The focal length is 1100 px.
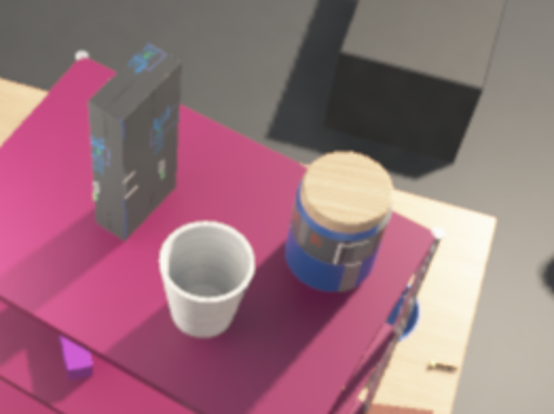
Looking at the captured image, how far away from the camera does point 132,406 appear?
1169mm

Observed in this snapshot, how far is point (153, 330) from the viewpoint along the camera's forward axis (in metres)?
1.005

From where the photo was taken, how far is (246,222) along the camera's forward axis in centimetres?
108.6

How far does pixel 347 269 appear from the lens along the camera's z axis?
39.87 inches

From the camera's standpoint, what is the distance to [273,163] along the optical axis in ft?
3.714

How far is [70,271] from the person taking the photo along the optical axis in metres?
1.033

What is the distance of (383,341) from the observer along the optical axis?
1.250 meters
